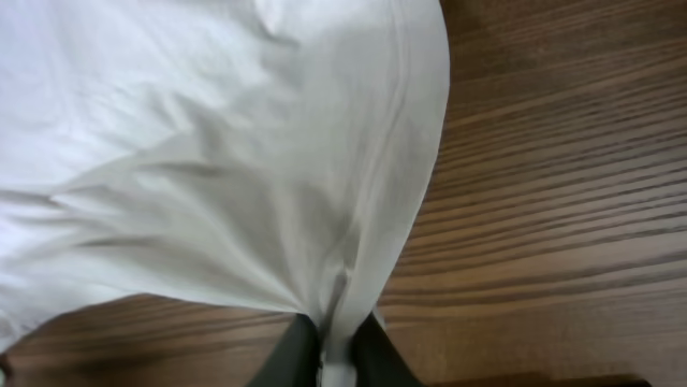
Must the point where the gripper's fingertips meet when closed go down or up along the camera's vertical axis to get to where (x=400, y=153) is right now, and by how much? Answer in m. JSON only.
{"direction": "up", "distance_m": 0.061}

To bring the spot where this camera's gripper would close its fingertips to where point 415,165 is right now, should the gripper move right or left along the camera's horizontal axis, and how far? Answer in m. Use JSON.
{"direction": "right", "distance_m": 0.051}

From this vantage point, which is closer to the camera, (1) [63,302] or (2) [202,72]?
(2) [202,72]

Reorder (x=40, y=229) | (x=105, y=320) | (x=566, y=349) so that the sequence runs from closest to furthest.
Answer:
(x=566, y=349), (x=40, y=229), (x=105, y=320)

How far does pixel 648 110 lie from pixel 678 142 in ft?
0.09

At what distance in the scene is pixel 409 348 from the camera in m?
0.28

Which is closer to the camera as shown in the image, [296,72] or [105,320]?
[296,72]

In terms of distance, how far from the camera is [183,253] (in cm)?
29.1

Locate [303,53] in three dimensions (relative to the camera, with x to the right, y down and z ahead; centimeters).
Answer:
(-2.4, -9.0, 22.5)

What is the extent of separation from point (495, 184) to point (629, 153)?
3.10 inches

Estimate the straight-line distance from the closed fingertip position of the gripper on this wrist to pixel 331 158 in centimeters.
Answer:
16.0

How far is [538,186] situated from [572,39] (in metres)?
0.09

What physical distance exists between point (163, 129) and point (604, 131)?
29.6 centimetres

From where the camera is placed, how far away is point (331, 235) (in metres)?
0.26

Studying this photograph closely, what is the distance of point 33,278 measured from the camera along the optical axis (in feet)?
1.09

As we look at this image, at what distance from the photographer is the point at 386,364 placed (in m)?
0.06

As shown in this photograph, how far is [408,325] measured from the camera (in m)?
0.28

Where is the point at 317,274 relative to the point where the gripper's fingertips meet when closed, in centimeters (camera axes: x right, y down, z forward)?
(-1.8, 3.0, 18.0)

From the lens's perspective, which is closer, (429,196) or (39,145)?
(429,196)

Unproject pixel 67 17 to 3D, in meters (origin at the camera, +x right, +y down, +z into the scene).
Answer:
(-0.192, -0.123, 0.242)

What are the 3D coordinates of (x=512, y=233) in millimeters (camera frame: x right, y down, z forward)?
(119, 28, 239)

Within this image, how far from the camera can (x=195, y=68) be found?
238 mm

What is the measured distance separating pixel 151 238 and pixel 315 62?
20.0cm

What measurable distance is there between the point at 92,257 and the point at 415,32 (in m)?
0.33

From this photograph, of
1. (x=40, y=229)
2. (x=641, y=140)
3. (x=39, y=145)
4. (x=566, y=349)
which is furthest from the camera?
(x=40, y=229)

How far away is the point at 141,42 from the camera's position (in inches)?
9.42

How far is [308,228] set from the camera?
10.36 inches
